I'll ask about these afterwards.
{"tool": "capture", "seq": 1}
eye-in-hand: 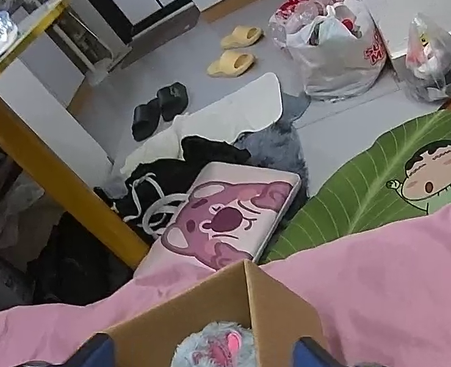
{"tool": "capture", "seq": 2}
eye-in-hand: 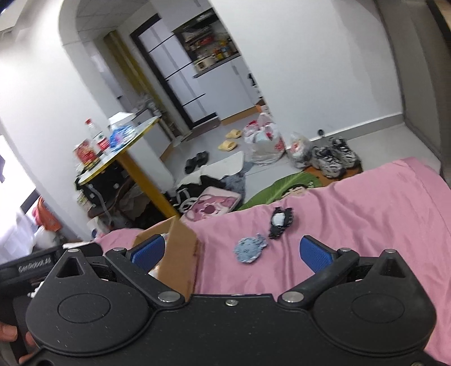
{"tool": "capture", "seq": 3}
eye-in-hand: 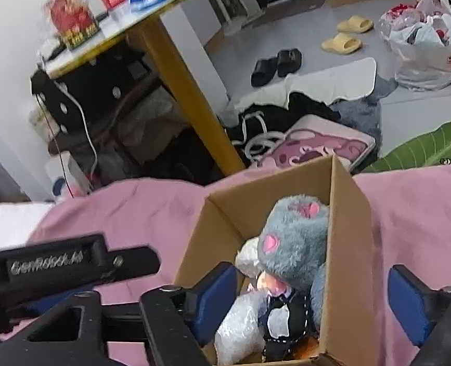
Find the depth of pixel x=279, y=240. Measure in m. ~0.31 m
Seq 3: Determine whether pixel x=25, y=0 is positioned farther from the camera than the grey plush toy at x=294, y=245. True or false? true
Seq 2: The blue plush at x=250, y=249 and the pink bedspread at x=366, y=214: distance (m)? ~0.23 m
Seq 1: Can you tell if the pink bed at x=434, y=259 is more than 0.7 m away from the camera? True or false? false
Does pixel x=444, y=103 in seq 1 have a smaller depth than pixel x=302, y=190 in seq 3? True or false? false
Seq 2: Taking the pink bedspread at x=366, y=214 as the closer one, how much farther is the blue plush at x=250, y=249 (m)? ~0.08 m
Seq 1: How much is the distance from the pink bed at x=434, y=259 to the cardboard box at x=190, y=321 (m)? ~0.18 m
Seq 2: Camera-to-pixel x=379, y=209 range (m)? ~0.30 m
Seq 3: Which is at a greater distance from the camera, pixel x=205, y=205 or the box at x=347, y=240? pixel x=205, y=205
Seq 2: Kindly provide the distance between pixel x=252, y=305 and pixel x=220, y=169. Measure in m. ~1.70 m
